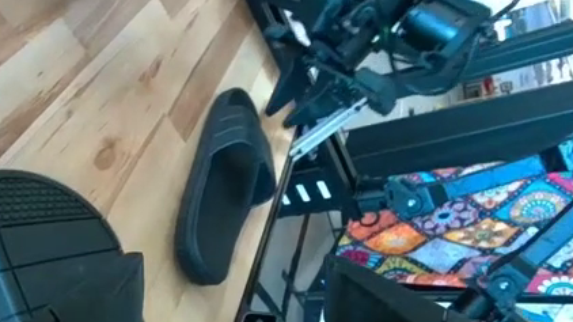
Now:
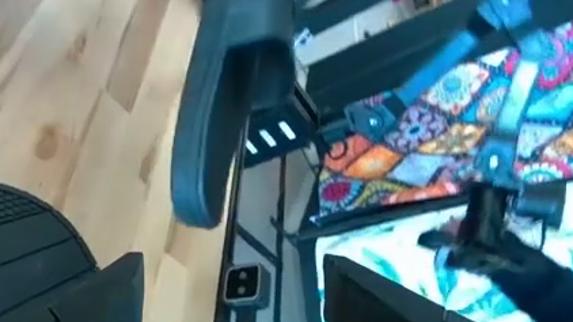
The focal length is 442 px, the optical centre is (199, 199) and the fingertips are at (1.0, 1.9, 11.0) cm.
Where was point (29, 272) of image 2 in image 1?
[71, 273]
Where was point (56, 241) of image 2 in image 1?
[100, 248]
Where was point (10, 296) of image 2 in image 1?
[51, 292]
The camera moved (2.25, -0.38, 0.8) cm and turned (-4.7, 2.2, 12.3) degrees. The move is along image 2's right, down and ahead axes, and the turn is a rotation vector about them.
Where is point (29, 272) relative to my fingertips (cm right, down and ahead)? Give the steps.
Match in image 1: (71, 273)
Lens distortion: small
With the camera's turn undone = (71, 273) rotated by (4.7, -2.2, -12.3) degrees = (69, 264)
Disparity in x = 69 - 29 = 40 px
Pixels from centre = 69 - 199 = -130 px
Depth = (focal length * move right - pixels from centre * move ahead) / disparity = (442 * 2.25 - (-130) * 0.8) / 40 = (994.5 - (-104)) / 40 = 1098.5 / 40 = 27.5 cm
Right of the camera = (x - centre x) * depth / focal length = (29 - 199) * 27.5 / 442 = -10.6 cm
Down from the camera = (y - centre y) * depth / focal length = (272 - 199) * 27.5 / 442 = 4.5 cm
From the fingertips = (right, down, depth) - fingertips = (-10.6, 4.5, 27.5) - (1.0, 1.9, 11.0) = (-11.6, 2.6, 16.5) cm
Between the fingers? no
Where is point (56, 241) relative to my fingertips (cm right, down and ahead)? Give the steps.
Match in image 1: (100, 248)
Lens distortion: small
With the camera's turn undone = (100, 248) rotated by (4.7, -2.2, -12.3) degrees = (92, 234)
Disparity in x = 92 - 56 = 36 px
Pixels from centre = 92 - 199 = -107 px
Depth = (focal length * move right - pixels from centre * move ahead) / disparity = (442 * 2.25 - (-107) * 0.8) / 36 = (994.5 - (-85.6)) / 36 = 1080.1 / 36 = 30.0 cm
Right of the camera = (x - centre x) * depth / focal length = (56 - 199) * 30.0 / 442 = -9.7 cm
Down from the camera = (y - centre y) * depth / focal length = (241 - 199) * 30.0 / 442 = 2.9 cm
From the fingertips = (right, down, depth) - fingertips = (-9.7, 2.9, 30.0) - (1.0, 1.9, 11.0) = (-10.7, 1.0, 19.0) cm
Between the fingers? no
